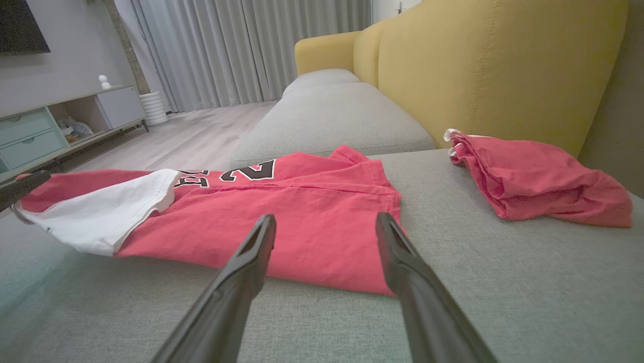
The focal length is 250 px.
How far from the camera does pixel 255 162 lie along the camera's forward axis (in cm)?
62.0

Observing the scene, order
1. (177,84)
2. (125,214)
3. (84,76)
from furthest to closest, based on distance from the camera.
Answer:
(177,84) > (84,76) > (125,214)

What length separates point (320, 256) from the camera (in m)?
0.21

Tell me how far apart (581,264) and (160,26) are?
429.5 cm

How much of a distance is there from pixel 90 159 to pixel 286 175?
8.607 feet

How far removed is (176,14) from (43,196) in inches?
153.64

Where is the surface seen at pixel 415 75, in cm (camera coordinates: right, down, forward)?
(30.4, -41.0, 80.4)

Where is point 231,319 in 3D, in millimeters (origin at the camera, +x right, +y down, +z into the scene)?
(-24, 32, 66)

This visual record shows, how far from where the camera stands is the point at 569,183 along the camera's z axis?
0.23 metres

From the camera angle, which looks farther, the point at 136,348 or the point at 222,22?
the point at 222,22

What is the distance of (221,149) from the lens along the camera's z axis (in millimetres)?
1809

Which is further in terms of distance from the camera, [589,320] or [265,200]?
[265,200]

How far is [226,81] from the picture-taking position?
3375 millimetres

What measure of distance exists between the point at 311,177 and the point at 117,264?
0.740 feet

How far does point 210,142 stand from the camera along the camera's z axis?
2007 mm

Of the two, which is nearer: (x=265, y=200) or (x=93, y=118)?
(x=265, y=200)

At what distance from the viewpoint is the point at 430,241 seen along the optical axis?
0.23 metres

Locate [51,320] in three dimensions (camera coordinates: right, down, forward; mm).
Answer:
(-240, 106, 205)

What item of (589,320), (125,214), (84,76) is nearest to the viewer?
(589,320)

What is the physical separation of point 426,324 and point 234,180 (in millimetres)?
311

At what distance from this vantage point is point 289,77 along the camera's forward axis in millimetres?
3352

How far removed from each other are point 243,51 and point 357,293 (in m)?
3.77

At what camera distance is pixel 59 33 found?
2.05m
